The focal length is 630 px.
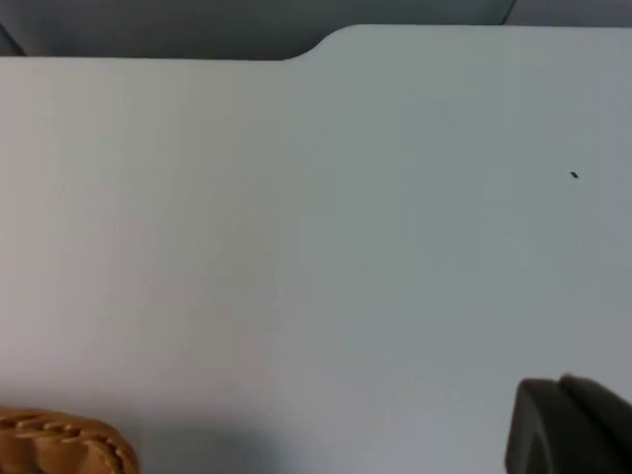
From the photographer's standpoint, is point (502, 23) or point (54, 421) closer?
point (54, 421)

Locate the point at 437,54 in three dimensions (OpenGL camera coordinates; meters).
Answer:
(0.089, 0.134, -0.475)

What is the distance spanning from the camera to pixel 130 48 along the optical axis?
1.724ft

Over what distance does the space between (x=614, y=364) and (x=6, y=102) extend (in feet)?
1.48

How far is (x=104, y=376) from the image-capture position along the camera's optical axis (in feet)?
1.34

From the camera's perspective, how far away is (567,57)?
476 millimetres

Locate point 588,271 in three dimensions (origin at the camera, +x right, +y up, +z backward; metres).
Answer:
(0.185, -0.024, -0.435)

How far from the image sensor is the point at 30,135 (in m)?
0.45

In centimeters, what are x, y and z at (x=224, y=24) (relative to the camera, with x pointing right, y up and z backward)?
(-7.2, 16.7, -50.7)

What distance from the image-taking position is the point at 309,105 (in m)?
0.46

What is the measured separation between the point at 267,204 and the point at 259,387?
0.12 metres

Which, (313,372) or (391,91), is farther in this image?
(391,91)

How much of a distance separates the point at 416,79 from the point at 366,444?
25.9cm

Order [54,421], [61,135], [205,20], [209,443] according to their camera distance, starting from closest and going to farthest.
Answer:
[54,421], [209,443], [61,135], [205,20]

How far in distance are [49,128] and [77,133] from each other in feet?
0.07

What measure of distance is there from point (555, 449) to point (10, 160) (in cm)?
43.6

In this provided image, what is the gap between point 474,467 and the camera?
0.40 metres

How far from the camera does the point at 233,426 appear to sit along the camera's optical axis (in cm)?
40.3

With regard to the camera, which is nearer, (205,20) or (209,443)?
(209,443)

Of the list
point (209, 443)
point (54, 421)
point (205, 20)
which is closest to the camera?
point (54, 421)

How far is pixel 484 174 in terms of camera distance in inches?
17.77

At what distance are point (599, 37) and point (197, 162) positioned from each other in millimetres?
310

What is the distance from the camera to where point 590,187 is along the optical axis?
0.45m
